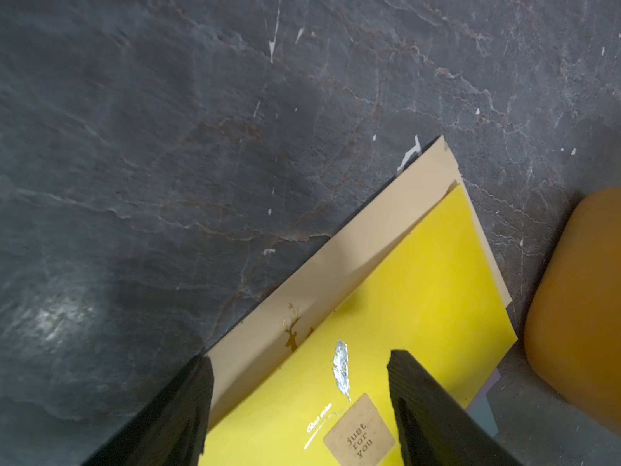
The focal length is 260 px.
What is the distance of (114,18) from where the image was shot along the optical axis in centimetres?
6.9

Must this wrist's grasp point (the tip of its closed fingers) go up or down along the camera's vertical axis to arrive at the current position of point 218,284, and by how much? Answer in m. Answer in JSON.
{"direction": "up", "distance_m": 0.029}

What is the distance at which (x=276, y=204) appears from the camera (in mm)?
99

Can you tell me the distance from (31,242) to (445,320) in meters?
0.175

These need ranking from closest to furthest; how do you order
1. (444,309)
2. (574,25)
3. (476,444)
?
(476,444), (444,309), (574,25)

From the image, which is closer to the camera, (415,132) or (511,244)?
(415,132)

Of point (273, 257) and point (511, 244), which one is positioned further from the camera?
point (511, 244)

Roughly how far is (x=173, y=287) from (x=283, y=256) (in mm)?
41

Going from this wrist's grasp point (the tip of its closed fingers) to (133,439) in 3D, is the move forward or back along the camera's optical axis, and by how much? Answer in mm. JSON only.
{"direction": "back", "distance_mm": 34}

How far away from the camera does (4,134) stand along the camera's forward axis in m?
0.063

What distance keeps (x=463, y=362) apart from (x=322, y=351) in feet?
0.329

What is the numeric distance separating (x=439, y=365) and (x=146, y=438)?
5.62 inches

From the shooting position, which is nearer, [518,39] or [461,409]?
[461,409]

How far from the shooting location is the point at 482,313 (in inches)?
6.42

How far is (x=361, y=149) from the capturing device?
0.369 feet

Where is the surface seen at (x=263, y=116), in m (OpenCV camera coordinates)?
(-0.017, -0.039, 0.092)

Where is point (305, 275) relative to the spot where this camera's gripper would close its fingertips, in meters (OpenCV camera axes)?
(0.002, -0.031, 0.012)

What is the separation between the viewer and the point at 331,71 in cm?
10.1

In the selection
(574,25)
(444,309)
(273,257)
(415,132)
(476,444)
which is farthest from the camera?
(574,25)

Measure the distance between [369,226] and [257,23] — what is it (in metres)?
0.086

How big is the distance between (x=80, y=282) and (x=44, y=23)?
6.6 centimetres

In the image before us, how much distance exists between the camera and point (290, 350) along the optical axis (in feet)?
0.366

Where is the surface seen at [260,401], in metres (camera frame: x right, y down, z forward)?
(-0.020, 0.062, 0.105)

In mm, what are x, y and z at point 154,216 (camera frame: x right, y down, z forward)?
(-50, -5, 82)

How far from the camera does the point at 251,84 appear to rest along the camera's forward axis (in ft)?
0.290

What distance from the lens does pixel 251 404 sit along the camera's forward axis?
0.103 m

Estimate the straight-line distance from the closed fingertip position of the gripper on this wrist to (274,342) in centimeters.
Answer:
1.6
